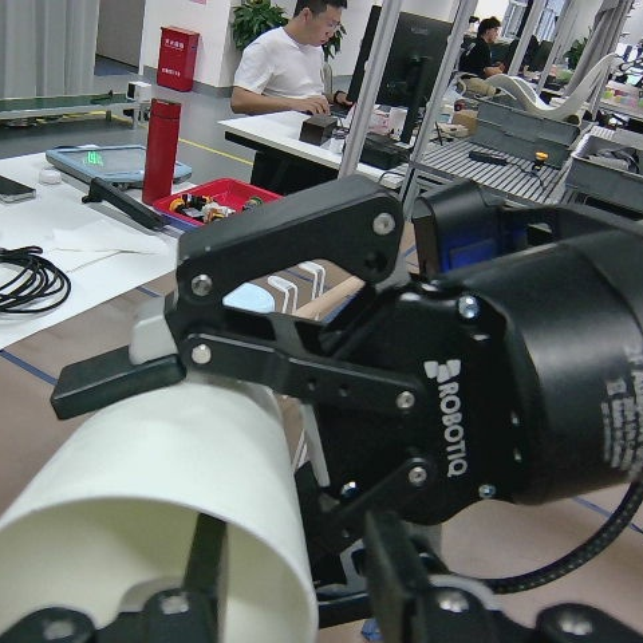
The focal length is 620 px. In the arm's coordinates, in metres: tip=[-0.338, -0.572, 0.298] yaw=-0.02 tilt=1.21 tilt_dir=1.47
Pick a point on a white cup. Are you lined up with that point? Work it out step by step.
White cup: pixel (97, 532)
Spot straight below the gripper: (298, 574)
Offset right in the image ≈ -0.056 m
Offset up in the image ≈ 0.019 m
Image right, in the arm's axes = (cos(yaw), sin(yaw)) = (cos(-0.02), sin(-0.02)) = (1.000, -0.020)
Image up, in the arm's axes = (-sin(yaw), cos(yaw)) = (0.020, 1.000)
Move = offset right × image right + offset up × image up = -0.056 × (1.000, -0.020) + 0.019 × (0.020, 1.000) = (-0.056, 0.020) m
Target = tip + move = (-0.338, -0.572) + (-0.056, 0.020) = (-0.394, -0.552) m
Length of the move = √((-0.056)² + 0.020²) = 0.059 m
Lined up (within 0.02 m)? 0.059 ≥ 0.02, so no
